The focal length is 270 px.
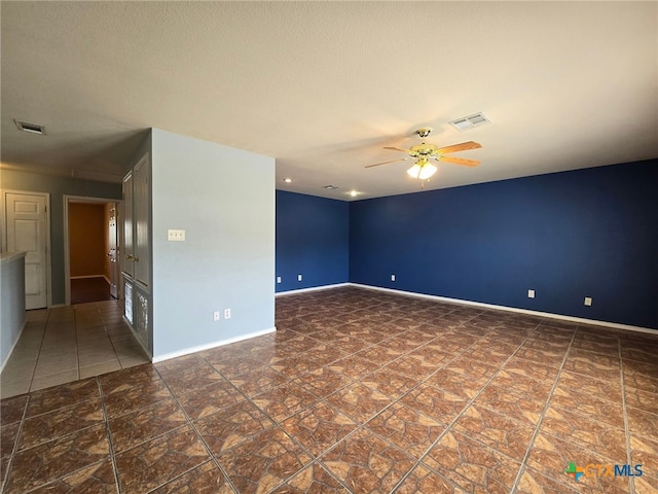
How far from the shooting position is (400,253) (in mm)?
6758

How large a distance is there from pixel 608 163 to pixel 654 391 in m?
3.22

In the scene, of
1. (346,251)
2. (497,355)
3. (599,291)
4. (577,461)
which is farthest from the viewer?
(346,251)

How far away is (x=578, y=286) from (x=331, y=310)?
4.10m

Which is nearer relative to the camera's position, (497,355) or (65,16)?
(65,16)

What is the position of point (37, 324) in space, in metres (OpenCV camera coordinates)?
(-4.30, 1.15, 4.02)

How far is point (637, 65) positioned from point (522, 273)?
12.8 feet

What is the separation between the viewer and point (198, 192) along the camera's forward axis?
3.10m

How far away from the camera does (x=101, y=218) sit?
884 cm

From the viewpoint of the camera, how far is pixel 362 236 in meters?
7.64

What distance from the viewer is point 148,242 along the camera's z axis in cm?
289

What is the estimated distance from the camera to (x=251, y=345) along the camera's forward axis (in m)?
3.35

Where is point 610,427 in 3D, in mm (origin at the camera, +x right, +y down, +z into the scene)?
(2002, 1285, 1938)

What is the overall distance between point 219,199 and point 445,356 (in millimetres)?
3220

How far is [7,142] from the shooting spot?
10.3ft

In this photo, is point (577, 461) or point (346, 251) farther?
point (346, 251)

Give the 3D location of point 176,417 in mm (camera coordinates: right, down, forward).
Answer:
(-1120, 1248, 1996)

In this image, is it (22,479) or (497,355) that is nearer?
(22,479)

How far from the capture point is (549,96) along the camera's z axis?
2.10m

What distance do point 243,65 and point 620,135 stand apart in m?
3.83

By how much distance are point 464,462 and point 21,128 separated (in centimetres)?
474

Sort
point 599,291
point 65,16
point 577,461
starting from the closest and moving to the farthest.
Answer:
1. point 65,16
2. point 577,461
3. point 599,291

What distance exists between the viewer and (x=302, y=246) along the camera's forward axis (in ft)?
22.7
